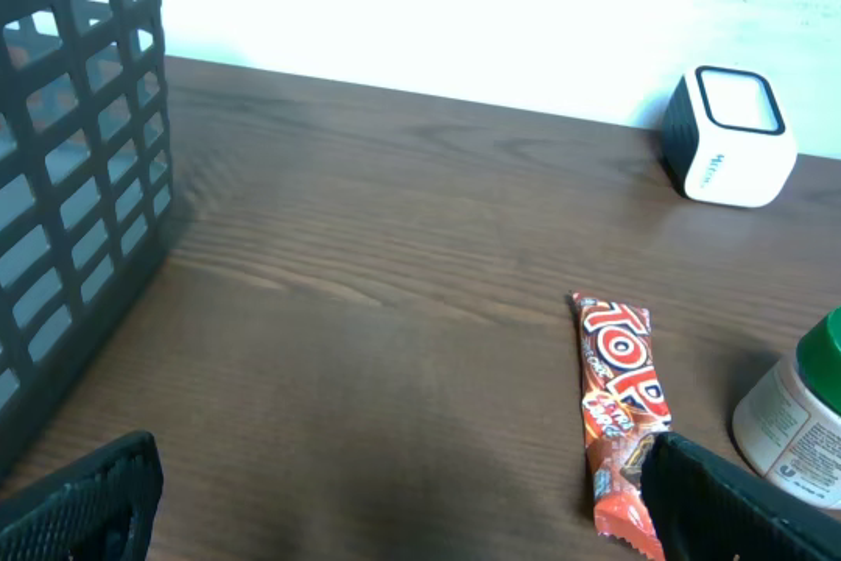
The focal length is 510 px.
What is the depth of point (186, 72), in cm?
55.7
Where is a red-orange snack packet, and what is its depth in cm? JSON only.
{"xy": [623, 407], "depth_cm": 26.9}
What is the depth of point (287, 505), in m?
0.226
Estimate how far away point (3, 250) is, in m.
0.175
